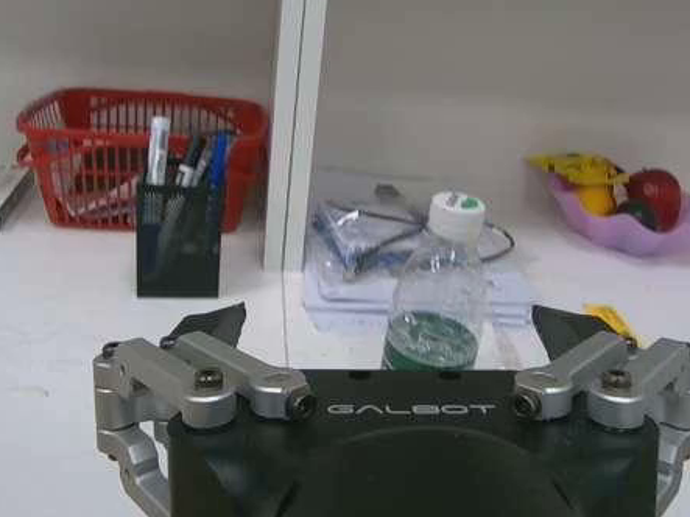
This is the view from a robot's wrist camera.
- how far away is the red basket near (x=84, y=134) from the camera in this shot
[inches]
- Estimated at 23.0 in.
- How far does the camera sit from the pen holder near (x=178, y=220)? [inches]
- About 20.5 in.
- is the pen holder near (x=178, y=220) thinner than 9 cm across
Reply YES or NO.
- YES
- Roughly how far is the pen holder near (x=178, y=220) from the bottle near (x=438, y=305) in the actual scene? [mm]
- Roughly 263 mm.
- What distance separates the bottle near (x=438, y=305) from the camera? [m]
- 0.356 m.
